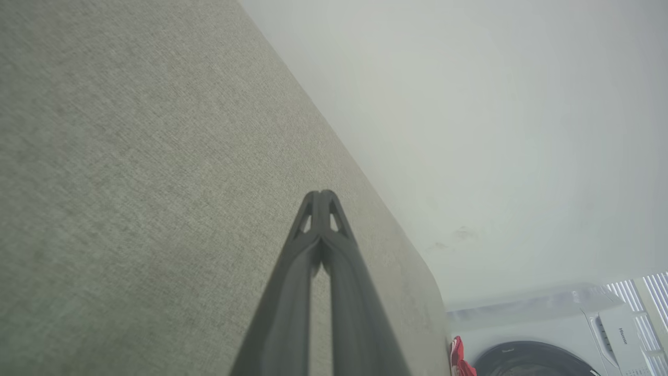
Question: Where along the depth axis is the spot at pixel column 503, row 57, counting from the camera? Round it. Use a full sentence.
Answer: Relative to the camera, the spot at pixel column 503, row 57 sits at a depth of 0.52 m.

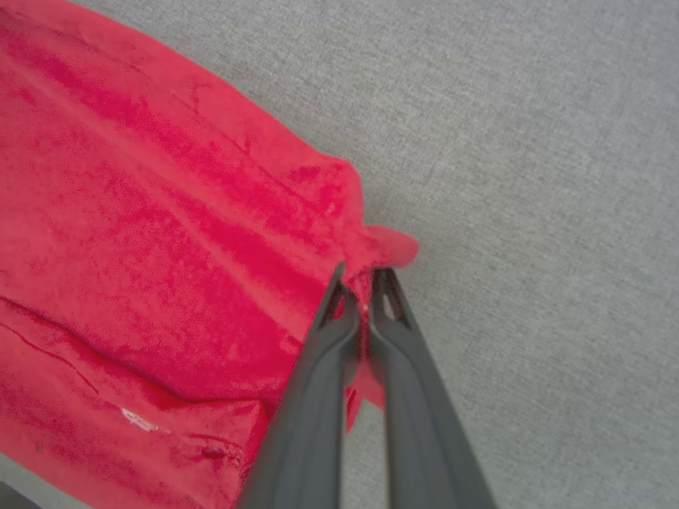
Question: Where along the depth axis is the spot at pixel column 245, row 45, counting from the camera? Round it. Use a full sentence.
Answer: Relative to the camera, the spot at pixel column 245, row 45 sits at a depth of 0.19 m.

